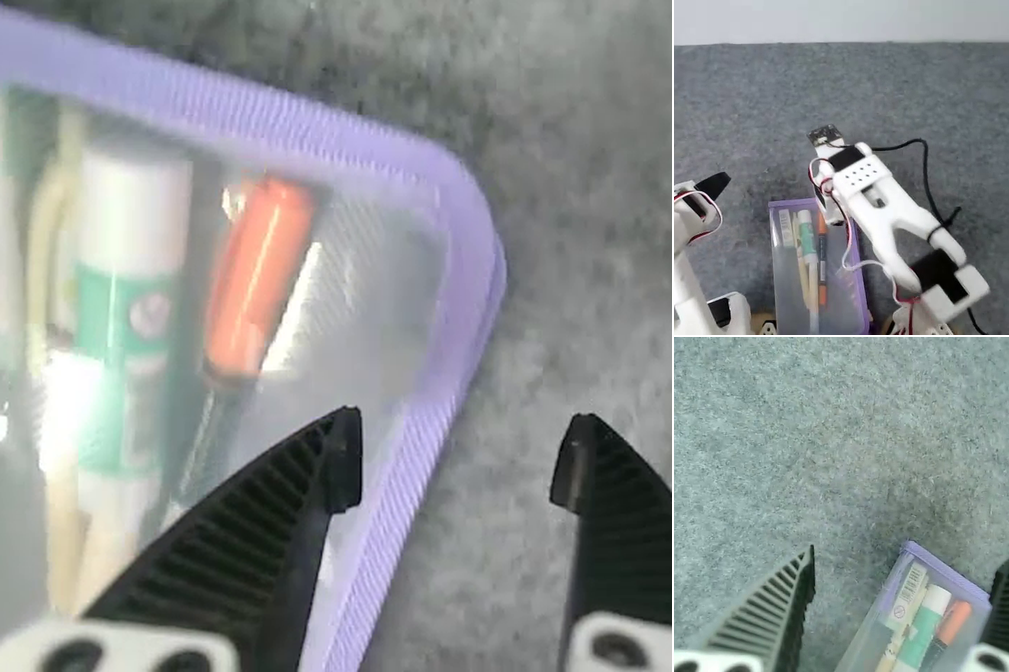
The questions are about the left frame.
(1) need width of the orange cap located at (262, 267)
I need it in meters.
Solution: Around 0.017 meters, I'd say.
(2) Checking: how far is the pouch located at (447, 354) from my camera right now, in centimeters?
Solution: 15.8 centimeters from the camera.
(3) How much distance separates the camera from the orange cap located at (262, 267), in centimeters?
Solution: That's 14.7 centimeters.
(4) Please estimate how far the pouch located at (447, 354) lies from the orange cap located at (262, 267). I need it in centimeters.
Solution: That's roughly 4.8 centimeters.
